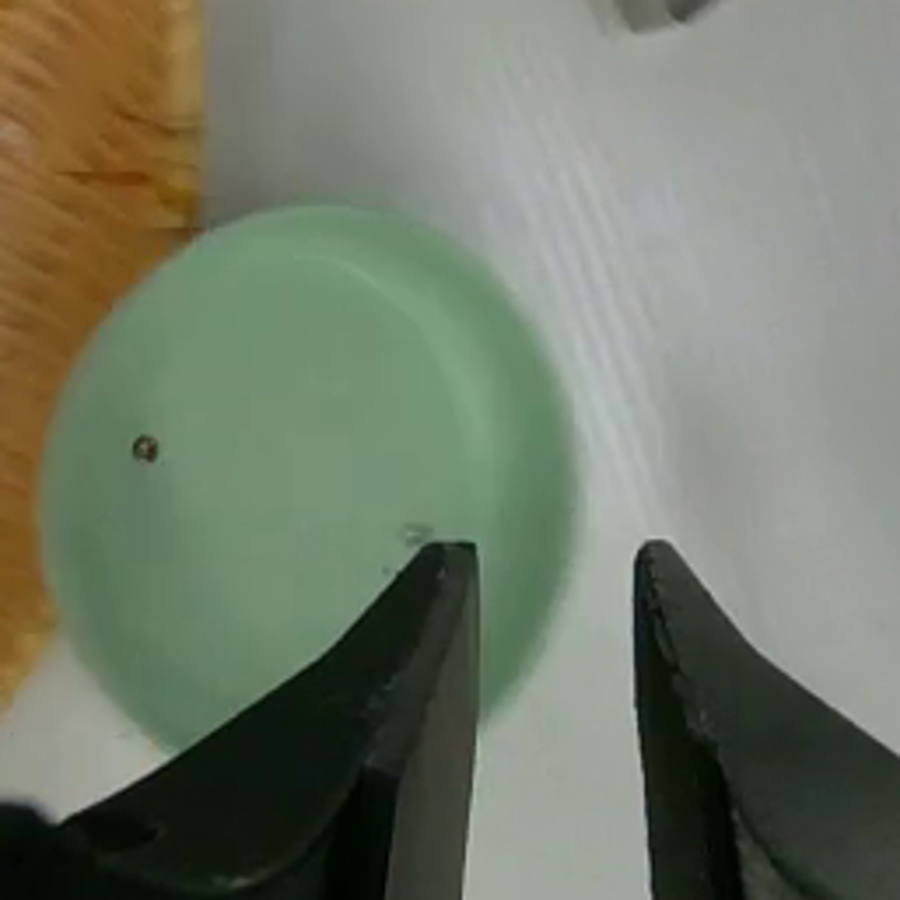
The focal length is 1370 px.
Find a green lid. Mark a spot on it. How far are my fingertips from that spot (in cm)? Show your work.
Where the fingertips would meet: at (544, 574), depth ≈ 14.9 cm
Green lid: at (320, 397), depth ≈ 28.0 cm
Ahead = object depth − fingertip depth = 28.0 − 14.9 = 13.1 cm
Right of the fingertips ≈ -4.5 cm
Down from the fingertips ≈ -1.9 cm
Total distance = √(ahead² + right² + down²) = √(13.1² + (-4.5)² + (-1.9)²) = 14.0 cm
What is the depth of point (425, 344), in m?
0.286
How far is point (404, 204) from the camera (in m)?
0.308
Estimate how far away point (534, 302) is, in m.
0.319
